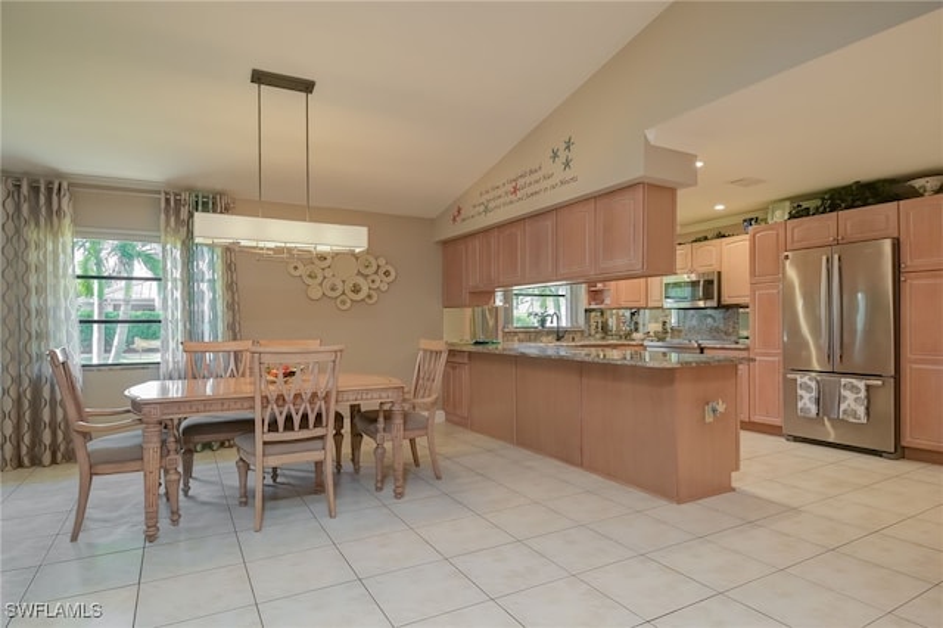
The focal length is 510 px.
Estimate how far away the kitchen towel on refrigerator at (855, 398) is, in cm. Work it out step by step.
Edges: (853, 378), (853, 423)
Physical size ~ 38.5 cm
Size in the image = 423 - 378 = 45 px
Distance = focal length * physical size / size in the image = 510 * 38.5 / 45 = 436.3 cm
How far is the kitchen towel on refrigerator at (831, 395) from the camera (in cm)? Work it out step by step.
Edges: (830, 377), (829, 418)
Physical size ~ 37.4 cm
Size in the image = sqrt((830 - 829)**2 + (418 - 377)**2) = 41 px
Distance = focal length * physical size / size in the image = 510 * 37.4 / 41 = 465.2 cm
